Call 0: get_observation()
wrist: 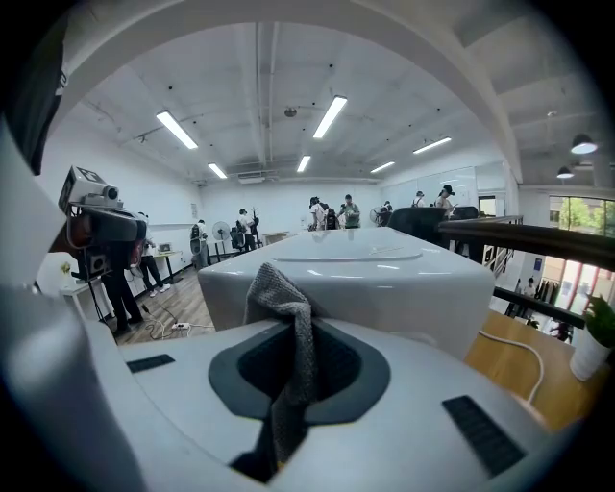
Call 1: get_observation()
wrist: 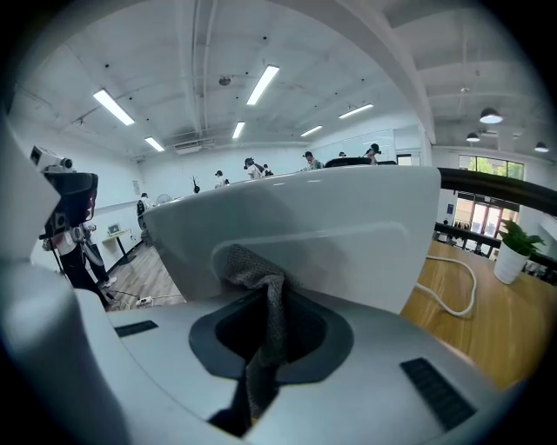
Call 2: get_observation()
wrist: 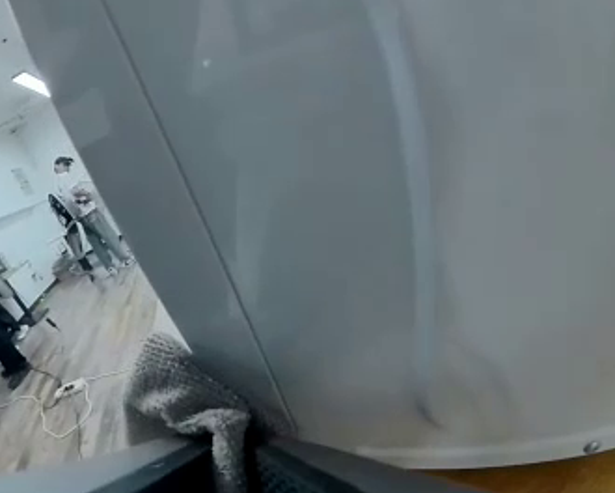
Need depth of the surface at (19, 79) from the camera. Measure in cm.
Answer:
214 cm
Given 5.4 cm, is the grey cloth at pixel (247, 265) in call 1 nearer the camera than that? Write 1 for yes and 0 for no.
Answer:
0
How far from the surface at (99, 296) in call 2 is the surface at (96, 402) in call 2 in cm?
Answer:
185 cm
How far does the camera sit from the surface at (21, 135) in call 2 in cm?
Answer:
345 cm
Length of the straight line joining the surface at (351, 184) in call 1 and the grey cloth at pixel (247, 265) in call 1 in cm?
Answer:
10 cm
